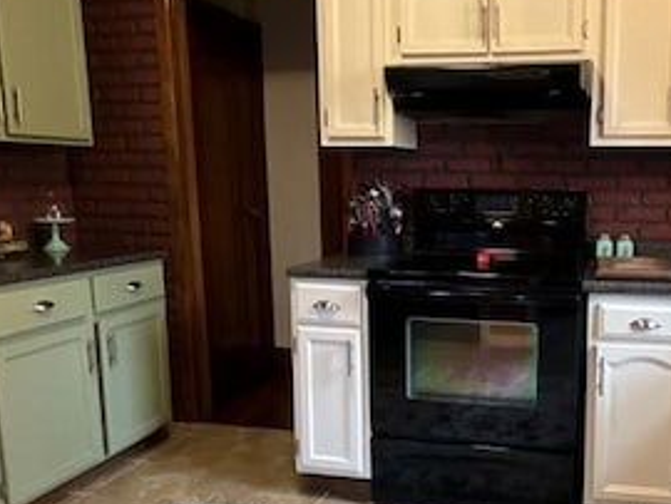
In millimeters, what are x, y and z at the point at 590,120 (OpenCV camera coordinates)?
(981, -507, 2418)

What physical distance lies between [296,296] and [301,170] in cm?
199

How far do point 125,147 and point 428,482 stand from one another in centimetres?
219

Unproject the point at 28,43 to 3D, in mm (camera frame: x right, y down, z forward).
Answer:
(-1194, -846, 3144)

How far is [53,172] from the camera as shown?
11.9ft

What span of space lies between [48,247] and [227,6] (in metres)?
1.71

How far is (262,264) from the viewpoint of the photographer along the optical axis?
449 cm

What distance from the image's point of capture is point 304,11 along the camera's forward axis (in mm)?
4307

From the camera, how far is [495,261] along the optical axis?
2607mm

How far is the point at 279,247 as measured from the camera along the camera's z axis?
457cm

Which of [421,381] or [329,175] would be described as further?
[329,175]

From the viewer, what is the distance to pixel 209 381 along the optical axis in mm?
3616

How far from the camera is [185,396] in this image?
3.60 meters

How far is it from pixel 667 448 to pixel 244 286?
9.07 feet

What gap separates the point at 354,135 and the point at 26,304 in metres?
1.31

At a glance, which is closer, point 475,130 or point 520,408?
point 520,408

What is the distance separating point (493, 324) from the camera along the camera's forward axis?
225 cm

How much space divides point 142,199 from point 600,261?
2.23 metres

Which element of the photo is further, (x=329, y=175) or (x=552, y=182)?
(x=329, y=175)

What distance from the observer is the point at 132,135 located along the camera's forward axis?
3523 mm

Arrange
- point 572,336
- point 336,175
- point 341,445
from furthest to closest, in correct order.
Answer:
1. point 336,175
2. point 341,445
3. point 572,336

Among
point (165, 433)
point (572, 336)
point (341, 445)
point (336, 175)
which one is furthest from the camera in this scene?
point (336, 175)

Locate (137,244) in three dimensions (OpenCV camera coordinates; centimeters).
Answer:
(-91, -3, 359)
